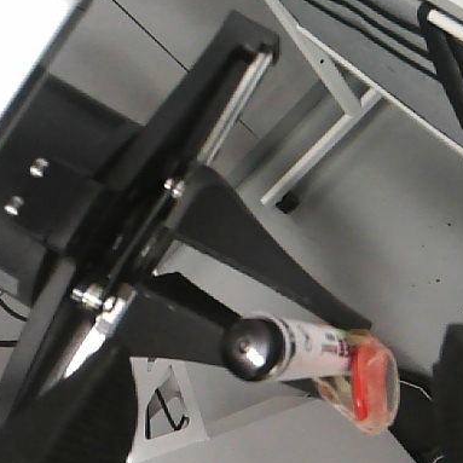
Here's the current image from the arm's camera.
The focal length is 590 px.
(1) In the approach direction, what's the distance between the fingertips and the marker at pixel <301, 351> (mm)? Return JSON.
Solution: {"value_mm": 36}
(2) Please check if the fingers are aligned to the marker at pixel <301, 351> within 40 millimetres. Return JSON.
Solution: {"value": true}
